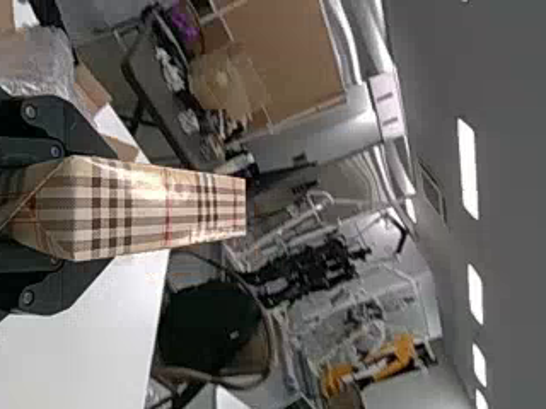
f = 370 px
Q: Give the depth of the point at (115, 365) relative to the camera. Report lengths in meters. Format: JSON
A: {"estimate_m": 0.54}
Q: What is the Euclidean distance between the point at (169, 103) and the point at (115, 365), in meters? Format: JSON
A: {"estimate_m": 1.16}
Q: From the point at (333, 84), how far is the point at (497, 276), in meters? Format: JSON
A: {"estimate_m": 3.03}
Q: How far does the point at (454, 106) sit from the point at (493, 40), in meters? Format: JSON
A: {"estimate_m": 1.09}
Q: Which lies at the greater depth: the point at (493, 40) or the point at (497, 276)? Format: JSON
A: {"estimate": "point at (497, 276)"}
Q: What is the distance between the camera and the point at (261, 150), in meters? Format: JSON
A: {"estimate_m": 5.86}
